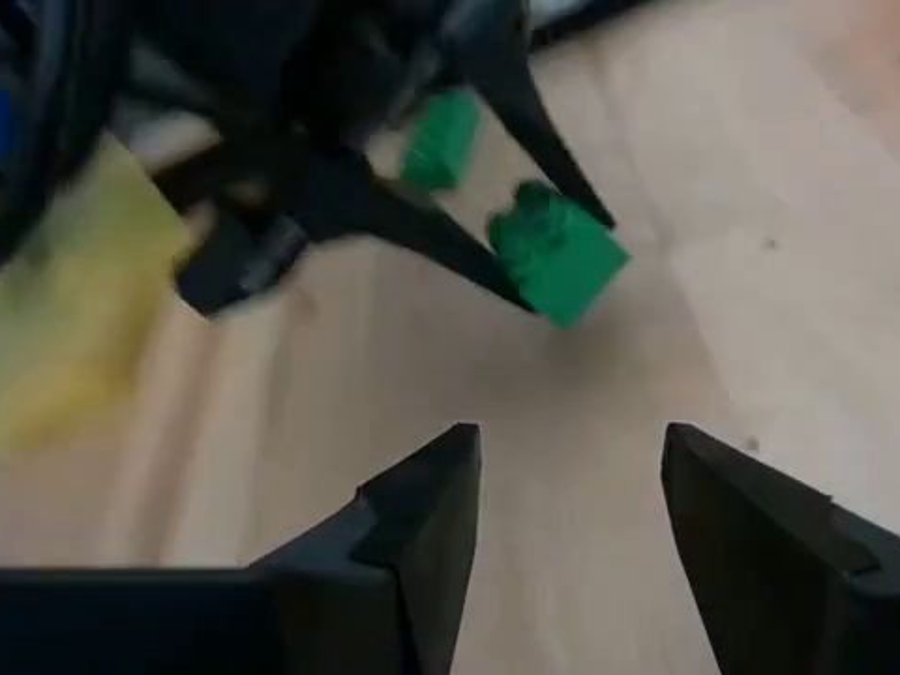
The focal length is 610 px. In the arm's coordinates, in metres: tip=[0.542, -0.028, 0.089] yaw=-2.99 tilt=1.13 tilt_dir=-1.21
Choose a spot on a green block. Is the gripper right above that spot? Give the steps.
Green block: pixel (563, 259)
Going straight down, the gripper lands at: (685, 595)
Gap right in the image ≈ -0.010 m
Gap up in the image ≈ 0.083 m
Image right, in the arm's axes = (cos(yaw), sin(yaw)) = (cos(-2.99), sin(-2.99)) = (-0.989, -0.151)
Image up, in the arm's axes = (-sin(yaw), cos(yaw)) = (0.151, -0.989)
Move = gap right × image right + gap up × image up = -0.010 × (-0.989, -0.151) + 0.083 × (0.151, -0.989) = (0.022, -0.081) m
Target = tip + move = (0.542, -0.028) + (0.022, -0.081) = (0.564, -0.109) m
Length of the move = √(0.022² + (-0.081)²) = 0.084 m
Lined up (within 0.02 m)? 0.084 ≥ 0.02, so no
